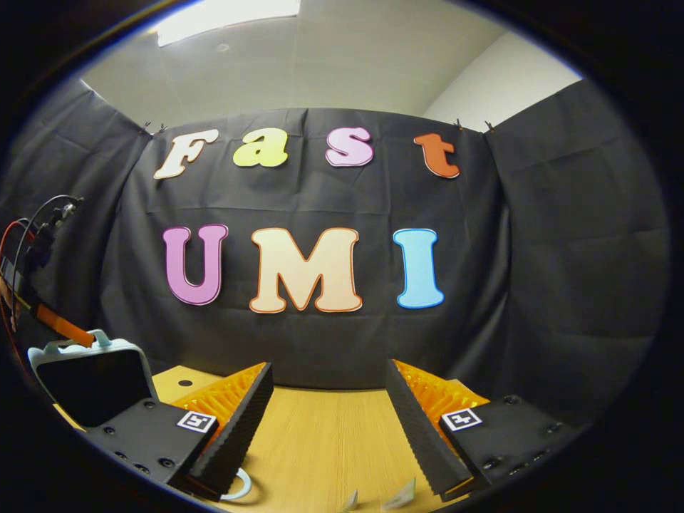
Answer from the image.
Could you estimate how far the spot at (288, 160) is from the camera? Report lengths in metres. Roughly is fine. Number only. 0.82
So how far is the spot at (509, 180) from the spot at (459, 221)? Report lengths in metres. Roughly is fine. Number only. 0.46
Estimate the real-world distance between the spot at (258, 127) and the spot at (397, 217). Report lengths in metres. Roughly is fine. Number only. 0.78
